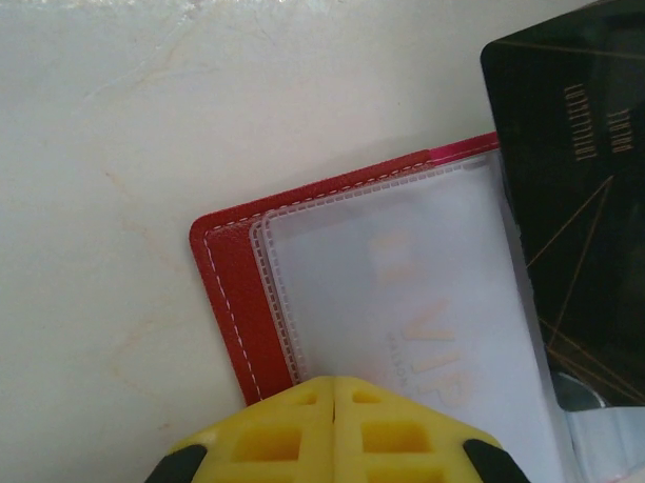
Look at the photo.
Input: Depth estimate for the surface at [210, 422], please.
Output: 3.6 inches
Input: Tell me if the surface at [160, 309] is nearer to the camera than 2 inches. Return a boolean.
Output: false
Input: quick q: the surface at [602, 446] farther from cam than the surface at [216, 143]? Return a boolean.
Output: true
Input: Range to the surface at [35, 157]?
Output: 3.2 inches
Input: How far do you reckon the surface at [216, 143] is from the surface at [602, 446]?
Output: 5.4 inches
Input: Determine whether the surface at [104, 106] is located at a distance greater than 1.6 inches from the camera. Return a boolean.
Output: true
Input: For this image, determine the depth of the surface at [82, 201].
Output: 3.3 inches
